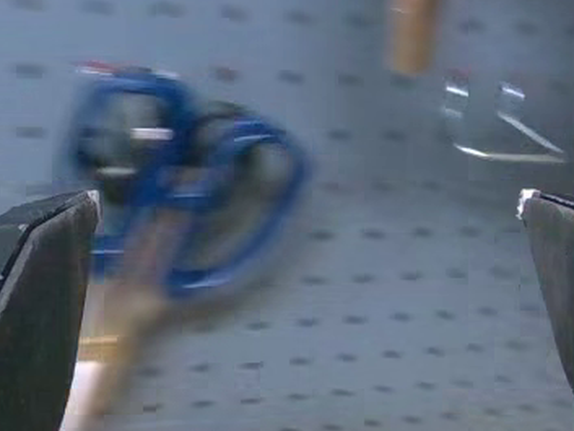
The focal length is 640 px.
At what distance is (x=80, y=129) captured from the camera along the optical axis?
231 millimetres

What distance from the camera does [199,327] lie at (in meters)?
0.301

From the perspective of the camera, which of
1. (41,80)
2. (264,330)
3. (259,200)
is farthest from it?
(264,330)

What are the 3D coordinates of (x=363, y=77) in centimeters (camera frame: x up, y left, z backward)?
(5.5, -3.0, -25.0)

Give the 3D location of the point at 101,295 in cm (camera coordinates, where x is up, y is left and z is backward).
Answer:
(-3.4, 7.9, -27.4)

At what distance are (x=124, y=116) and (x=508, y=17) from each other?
0.504 ft

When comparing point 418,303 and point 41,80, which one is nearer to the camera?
point 41,80

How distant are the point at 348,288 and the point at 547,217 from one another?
20.7 centimetres

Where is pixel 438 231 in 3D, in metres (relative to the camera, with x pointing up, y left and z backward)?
(-0.007, -0.069, -0.300)

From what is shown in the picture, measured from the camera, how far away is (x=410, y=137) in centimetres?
26.9

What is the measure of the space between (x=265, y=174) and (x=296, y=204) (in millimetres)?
20

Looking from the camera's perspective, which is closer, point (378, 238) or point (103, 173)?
point (103, 173)

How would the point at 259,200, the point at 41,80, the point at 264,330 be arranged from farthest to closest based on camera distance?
the point at 264,330 → the point at 259,200 → the point at 41,80

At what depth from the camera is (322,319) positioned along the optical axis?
1.033 ft

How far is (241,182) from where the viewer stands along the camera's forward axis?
10.39 inches

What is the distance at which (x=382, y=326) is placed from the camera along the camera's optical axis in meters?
0.325

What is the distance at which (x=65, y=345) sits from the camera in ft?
0.296

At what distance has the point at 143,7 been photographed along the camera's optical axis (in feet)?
0.721

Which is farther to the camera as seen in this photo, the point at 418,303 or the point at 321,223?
the point at 418,303

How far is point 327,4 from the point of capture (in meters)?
0.232

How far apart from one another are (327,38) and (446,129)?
0.068 m

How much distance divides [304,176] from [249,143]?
4.6 centimetres

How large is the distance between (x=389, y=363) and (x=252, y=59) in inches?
7.18
